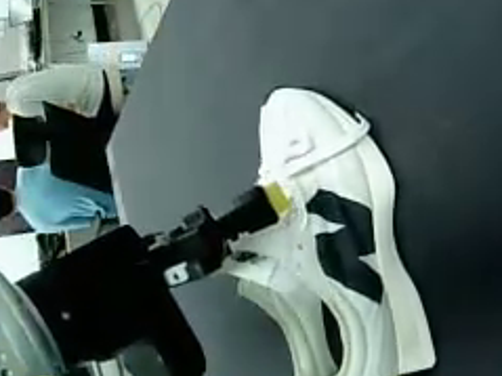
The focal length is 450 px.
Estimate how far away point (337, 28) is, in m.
0.377
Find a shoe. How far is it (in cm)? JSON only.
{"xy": [324, 272], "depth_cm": 32.3}
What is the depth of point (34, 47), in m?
3.190
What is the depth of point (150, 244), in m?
0.274
